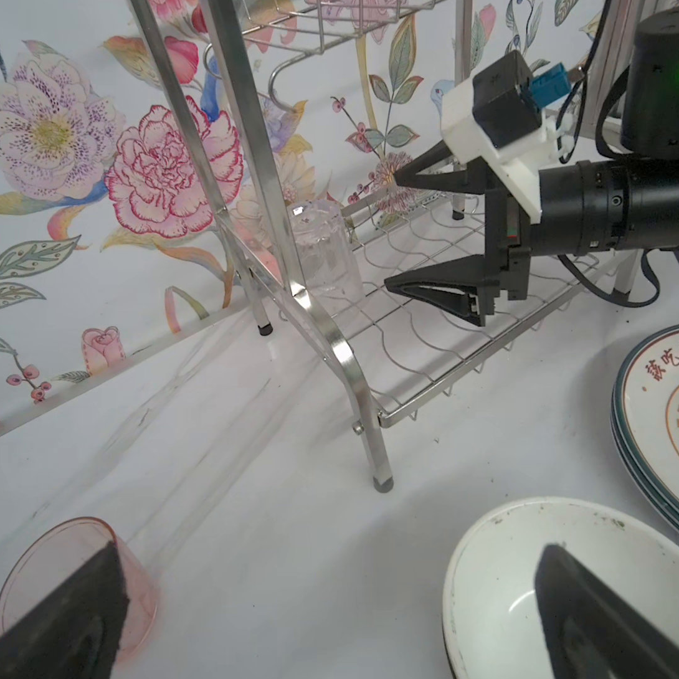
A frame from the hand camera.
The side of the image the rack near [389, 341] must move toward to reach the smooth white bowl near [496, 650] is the right.
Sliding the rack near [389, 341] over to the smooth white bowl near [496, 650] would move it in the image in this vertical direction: down.
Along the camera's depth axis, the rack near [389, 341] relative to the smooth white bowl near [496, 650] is farther.
